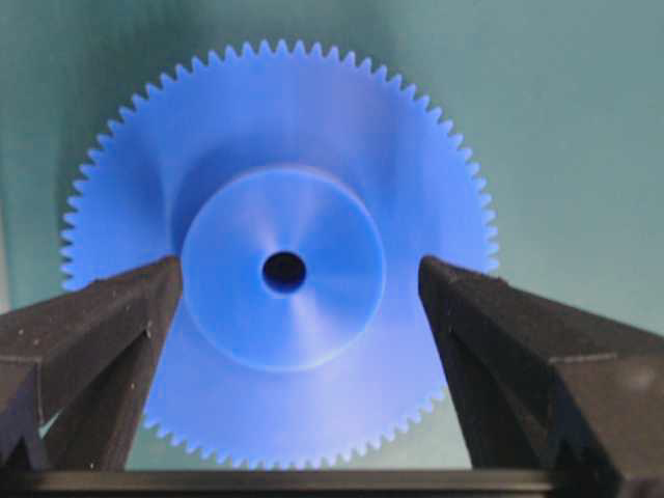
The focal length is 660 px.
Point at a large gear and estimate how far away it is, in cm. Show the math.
Position in the image: (280, 259)
Edges: (177, 68), (394, 430)
Apparent span = √((394 - 177)² + (430 - 68)²) = 422 px
Physical span ≈ 12.7 cm
Distance = focal length · physical span / apparent span = 660 · 12.7 / 422 = 19.9 cm
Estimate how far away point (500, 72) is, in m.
0.200
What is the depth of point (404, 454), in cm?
22.1
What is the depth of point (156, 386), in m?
0.201
